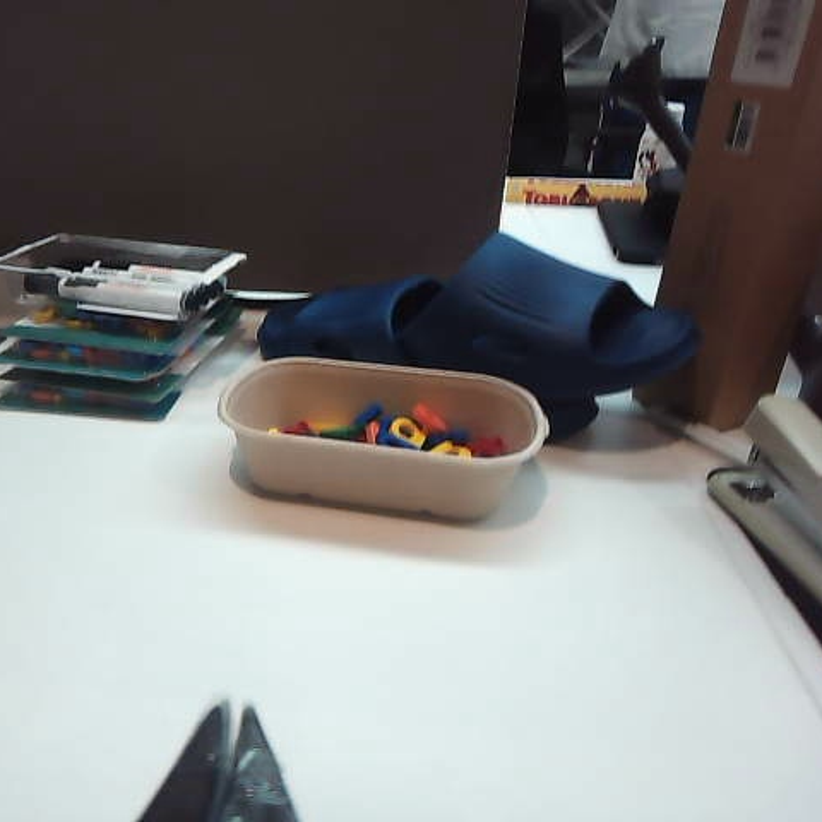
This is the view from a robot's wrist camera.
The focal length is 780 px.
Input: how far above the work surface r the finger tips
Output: The tips are 178 millimeters up.
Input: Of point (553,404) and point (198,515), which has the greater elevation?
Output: It's point (553,404).
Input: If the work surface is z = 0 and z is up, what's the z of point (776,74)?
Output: It's 229 millimeters up.
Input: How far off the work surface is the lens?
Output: The camera is at 254 millimeters.
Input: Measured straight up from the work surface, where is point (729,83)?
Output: It's 222 millimeters up.
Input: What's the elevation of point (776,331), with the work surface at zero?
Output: Its height is 69 millimeters.
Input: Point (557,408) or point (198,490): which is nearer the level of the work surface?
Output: It's point (198,490).
